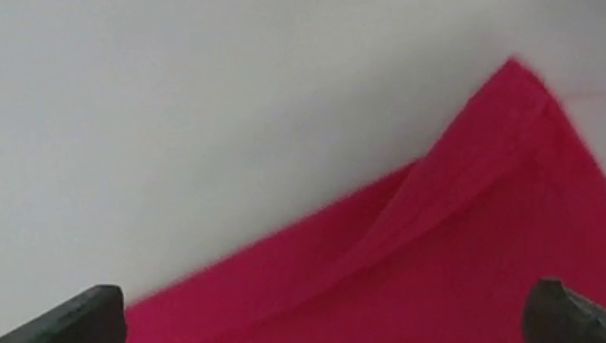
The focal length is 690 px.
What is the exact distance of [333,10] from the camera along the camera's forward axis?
0.904 ft

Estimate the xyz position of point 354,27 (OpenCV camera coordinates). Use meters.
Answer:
(0.020, -0.057, 0.272)

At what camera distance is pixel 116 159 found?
1.005ft

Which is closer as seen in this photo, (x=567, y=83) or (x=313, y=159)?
(x=567, y=83)

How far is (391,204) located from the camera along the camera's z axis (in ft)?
0.865

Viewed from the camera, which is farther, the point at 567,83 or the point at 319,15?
the point at 319,15

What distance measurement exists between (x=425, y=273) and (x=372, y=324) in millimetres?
29

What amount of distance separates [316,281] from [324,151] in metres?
0.052

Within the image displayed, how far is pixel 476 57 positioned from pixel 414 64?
0.077ft

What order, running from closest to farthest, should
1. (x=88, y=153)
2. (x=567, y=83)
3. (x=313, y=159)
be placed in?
(x=567, y=83) < (x=313, y=159) < (x=88, y=153)

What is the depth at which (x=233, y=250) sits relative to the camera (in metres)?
0.285

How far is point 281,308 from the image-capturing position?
27.6 centimetres

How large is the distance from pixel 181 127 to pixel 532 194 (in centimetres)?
14.7

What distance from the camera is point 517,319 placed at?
0.803 ft

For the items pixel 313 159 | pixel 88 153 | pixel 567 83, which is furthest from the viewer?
pixel 88 153

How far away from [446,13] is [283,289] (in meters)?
0.126

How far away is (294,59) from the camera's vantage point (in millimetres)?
280

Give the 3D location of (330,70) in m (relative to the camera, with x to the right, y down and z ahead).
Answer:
(0.011, -0.040, 0.275)

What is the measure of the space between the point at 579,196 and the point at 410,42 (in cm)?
8.6

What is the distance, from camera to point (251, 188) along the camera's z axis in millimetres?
284

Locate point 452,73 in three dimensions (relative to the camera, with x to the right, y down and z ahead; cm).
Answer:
(5.6, -3.7, 25.9)

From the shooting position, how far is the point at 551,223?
0.796 feet
